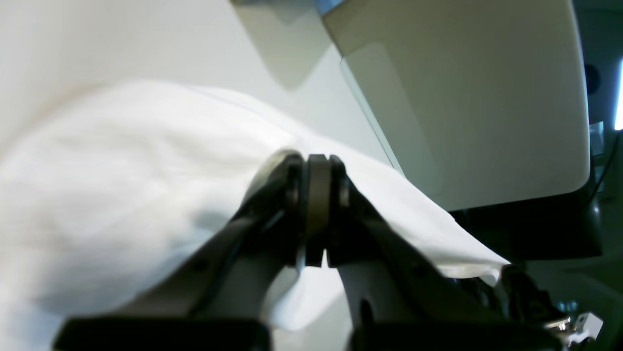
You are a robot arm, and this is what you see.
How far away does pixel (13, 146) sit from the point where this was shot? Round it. 6 inches
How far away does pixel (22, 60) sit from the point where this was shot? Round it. 6 inches
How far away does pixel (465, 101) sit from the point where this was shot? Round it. 25 inches
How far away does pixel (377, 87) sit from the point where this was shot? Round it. 26 inches
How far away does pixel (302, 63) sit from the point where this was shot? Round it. 17 inches
